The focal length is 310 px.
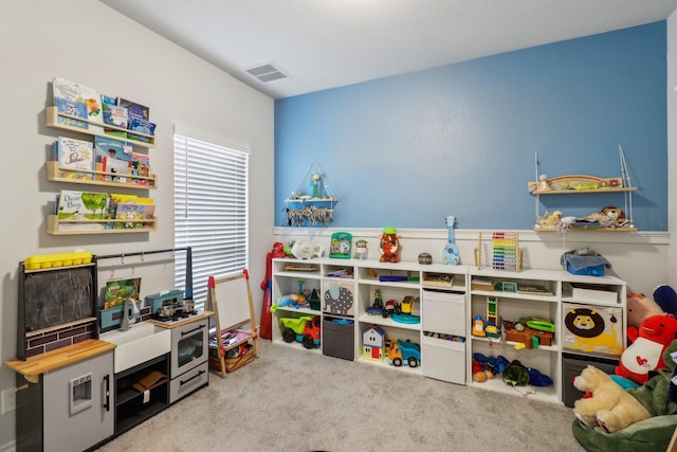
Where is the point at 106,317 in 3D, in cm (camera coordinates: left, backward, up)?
(155, -209, -61)

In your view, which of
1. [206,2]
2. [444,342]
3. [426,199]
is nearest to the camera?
[206,2]

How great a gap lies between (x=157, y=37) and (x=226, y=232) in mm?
1771

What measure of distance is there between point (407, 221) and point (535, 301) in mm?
1285

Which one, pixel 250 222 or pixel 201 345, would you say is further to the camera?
pixel 250 222

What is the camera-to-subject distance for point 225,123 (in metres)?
3.17

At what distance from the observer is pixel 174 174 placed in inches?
105

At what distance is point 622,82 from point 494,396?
2.62 m

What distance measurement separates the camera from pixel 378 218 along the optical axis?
328cm

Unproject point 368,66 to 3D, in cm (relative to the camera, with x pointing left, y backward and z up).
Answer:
(-29, -301, 154)

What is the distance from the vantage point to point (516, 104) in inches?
108

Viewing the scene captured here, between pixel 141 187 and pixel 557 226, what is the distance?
319 centimetres

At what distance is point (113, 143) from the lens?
2139mm

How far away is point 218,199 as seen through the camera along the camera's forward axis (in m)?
3.15

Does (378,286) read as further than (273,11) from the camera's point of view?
Yes

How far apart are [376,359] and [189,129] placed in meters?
2.69

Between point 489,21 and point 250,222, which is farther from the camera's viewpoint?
point 250,222

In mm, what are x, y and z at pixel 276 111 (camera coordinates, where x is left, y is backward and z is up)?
(766, -3863, 1414)

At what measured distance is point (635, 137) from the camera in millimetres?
2404

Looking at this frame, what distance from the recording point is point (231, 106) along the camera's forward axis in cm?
322

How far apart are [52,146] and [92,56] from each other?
0.69 m

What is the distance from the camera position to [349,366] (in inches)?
112

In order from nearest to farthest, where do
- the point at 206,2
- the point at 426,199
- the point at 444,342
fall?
the point at 206,2
the point at 444,342
the point at 426,199
